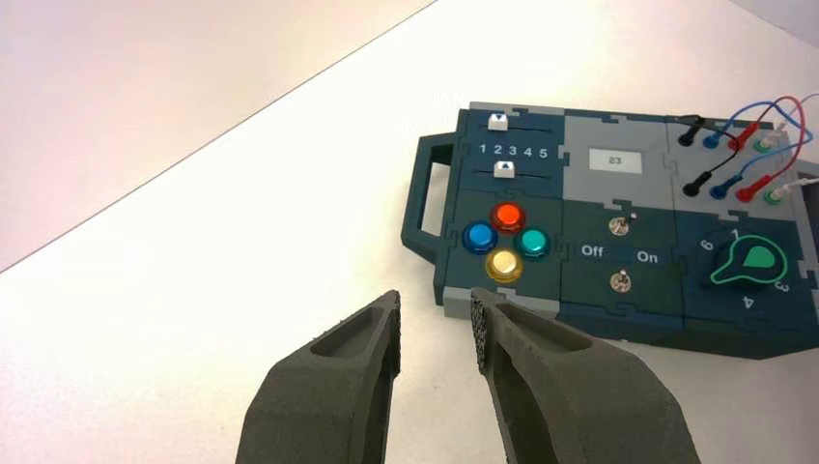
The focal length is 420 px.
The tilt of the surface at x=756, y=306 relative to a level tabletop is 1°.
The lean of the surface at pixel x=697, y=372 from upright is 90°.
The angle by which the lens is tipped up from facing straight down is 25°.
